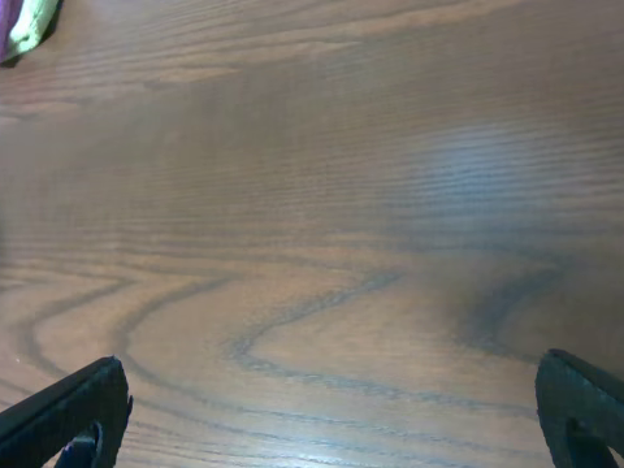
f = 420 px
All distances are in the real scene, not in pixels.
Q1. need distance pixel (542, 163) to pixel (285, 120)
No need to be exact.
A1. Best guess: 17 cm.

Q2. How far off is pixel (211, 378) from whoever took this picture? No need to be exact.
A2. Close to 25 cm.

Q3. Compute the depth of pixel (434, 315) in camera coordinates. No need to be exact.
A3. I'd say 22 cm.

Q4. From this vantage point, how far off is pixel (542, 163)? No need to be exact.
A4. Looks like 23 cm.

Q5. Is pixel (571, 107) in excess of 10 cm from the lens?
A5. yes

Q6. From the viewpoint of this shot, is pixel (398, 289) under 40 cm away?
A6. yes

